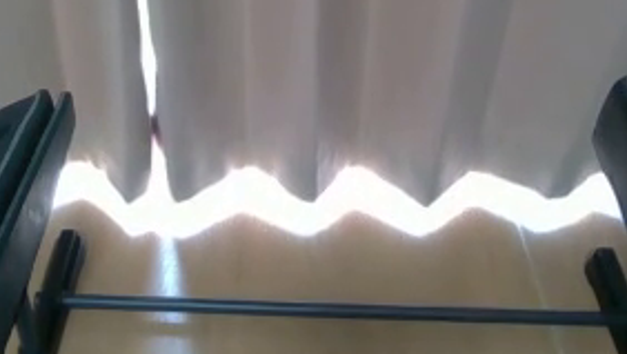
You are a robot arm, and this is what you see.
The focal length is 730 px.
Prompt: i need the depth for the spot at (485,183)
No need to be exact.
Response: 108cm

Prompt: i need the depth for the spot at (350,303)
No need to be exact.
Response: 98cm

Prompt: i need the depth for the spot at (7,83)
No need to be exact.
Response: 94cm

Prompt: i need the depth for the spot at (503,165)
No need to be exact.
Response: 106cm

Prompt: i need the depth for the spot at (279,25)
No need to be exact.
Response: 92cm

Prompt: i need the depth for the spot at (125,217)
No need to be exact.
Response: 105cm

